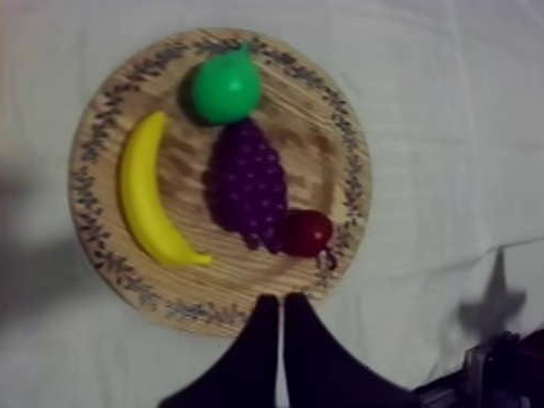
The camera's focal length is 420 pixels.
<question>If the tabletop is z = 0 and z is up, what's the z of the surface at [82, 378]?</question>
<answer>Its height is 0 millimeters.</answer>
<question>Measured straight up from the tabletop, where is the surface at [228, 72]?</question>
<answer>It's 63 millimeters up.</answer>
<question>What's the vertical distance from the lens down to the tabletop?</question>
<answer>It's 420 millimeters up.</answer>
